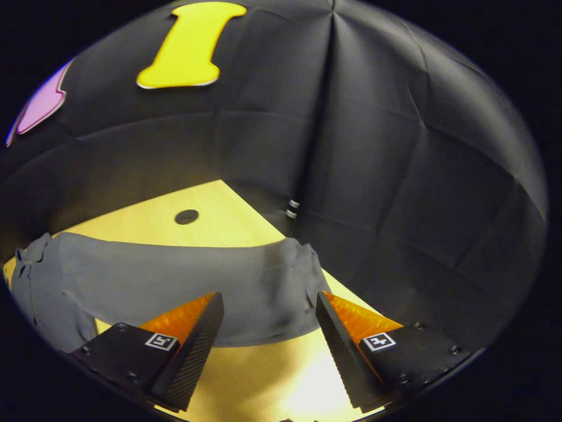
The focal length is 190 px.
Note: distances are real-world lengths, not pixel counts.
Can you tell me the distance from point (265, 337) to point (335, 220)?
42.5 cm

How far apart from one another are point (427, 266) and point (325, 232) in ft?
1.183

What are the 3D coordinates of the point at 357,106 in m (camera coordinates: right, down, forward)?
(0.201, -0.303, 0.389)

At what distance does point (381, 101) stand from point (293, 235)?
1.812 ft

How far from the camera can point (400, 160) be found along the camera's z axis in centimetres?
39.8

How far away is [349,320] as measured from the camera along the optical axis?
93 mm

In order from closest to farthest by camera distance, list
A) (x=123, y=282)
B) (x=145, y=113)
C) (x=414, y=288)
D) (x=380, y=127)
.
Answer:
(x=123, y=282) → (x=145, y=113) → (x=380, y=127) → (x=414, y=288)

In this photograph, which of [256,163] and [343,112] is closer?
[343,112]

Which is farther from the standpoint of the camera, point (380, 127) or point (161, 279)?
point (380, 127)

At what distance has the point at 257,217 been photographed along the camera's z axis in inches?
14.26

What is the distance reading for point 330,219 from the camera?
0.536 m

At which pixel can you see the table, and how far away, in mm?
[146, 220], 317 mm

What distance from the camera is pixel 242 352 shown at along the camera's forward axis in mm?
144

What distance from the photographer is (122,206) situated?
13.42 inches

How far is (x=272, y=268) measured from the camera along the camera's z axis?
0.819 feet

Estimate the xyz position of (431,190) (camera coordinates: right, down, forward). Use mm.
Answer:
(398, -65, 378)

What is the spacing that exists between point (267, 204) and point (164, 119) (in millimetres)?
411

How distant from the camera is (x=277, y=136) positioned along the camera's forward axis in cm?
47.4
